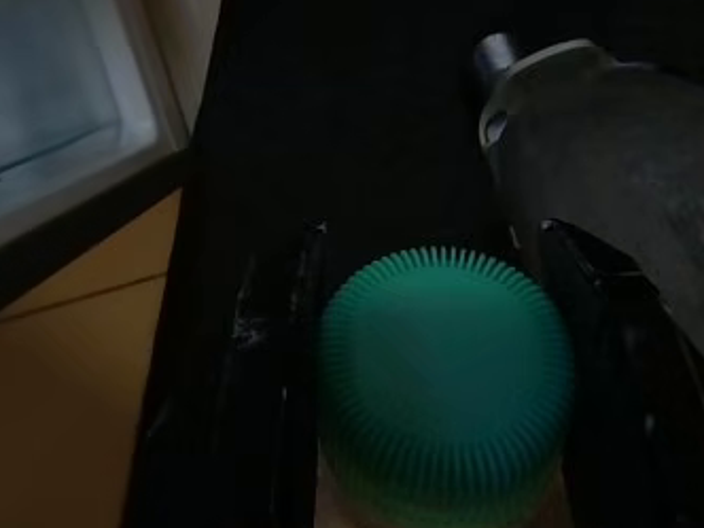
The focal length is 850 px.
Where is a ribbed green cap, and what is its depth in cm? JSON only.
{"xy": [444, 348], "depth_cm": 9.3}
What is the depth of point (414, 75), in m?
0.634
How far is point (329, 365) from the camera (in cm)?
9.3
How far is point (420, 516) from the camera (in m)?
0.088
